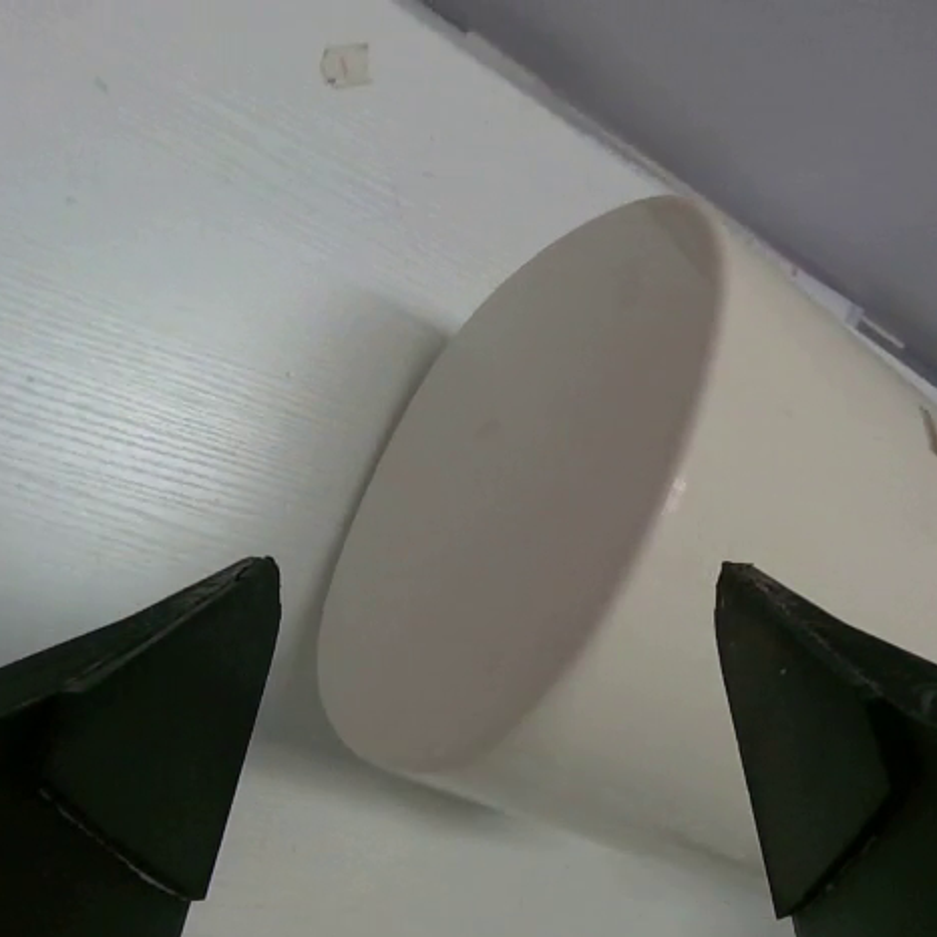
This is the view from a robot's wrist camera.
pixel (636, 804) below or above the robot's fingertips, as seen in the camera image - below
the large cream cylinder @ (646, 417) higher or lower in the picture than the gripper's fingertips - higher
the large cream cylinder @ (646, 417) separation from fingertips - 91mm
